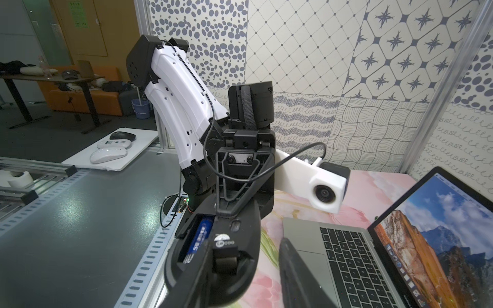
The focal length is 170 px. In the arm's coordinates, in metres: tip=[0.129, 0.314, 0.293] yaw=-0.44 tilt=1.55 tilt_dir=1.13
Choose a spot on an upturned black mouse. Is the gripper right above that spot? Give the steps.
Upturned black mouse: at (247, 221)
Going straight down, the gripper lands at: (243, 265)
Gap right in the image ≈ 0.002 m
Gap up in the image ≈ 0.029 m
Image right, in the arm's axes = (cos(yaw), sin(yaw)) = (cos(-0.44), sin(-0.44)) = (0.905, -0.426)
Image up, in the arm's axes = (-sin(yaw), cos(yaw)) = (0.426, 0.905)
Move = gap right · image right + gap up · image up = 0.002 · (0.905, -0.426) + 0.029 · (0.426, 0.905) = (0.014, 0.025) m
Target = tip + move = (0.129, 0.314) + (0.014, 0.025) = (0.143, 0.339) m
Length of the move = √(0.014² + 0.025²) = 0.029 m
Lined up (within 0.02 m)? 0.029 ≥ 0.02, so no
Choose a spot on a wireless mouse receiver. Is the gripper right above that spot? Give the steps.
Wireless mouse receiver: at (225, 247)
Going straight down, the gripper lands at: (243, 265)
Gap right in the image ≈ -0.011 m
Gap up in the image ≈ 0.005 m
Image right, in the arm's axes = (cos(yaw), sin(yaw)) = (cos(-0.44), sin(-0.44)) = (0.905, -0.426)
Image up, in the arm's axes = (-sin(yaw), cos(yaw)) = (0.426, 0.905)
Move = gap right · image right + gap up · image up = -0.011 · (0.905, -0.426) + 0.005 · (0.426, 0.905) = (-0.008, 0.009) m
Target = tip + move = (0.129, 0.314) + (-0.008, 0.009) = (0.121, 0.323) m
Length of the move = √((-0.008)² + 0.009²) = 0.012 m
Lined up (within 0.02 m)? 0.012 < 0.02, so yes
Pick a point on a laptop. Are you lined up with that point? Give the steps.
Laptop: at (347, 253)
Going straight down, the gripper lands at: (243, 265)
Gap right in the image ≈ 0.254 m
Gap up in the image ≈ 0.185 m
Image right, in the arm's axes = (cos(yaw), sin(yaw)) = (cos(-0.44), sin(-0.44)) = (0.905, -0.426)
Image up, in the arm's axes = (-sin(yaw), cos(yaw)) = (0.426, 0.905)
Move = gap right · image right + gap up · image up = 0.254 · (0.905, -0.426) + 0.185 · (0.426, 0.905) = (0.309, 0.059) m
Target = tip + move = (0.129, 0.314) + (0.309, 0.059) = (0.438, 0.373) m
Length of the move = √(0.309² + 0.059²) = 0.315 m
Lined up (within 0.02 m)? 0.315 ≥ 0.02, so no
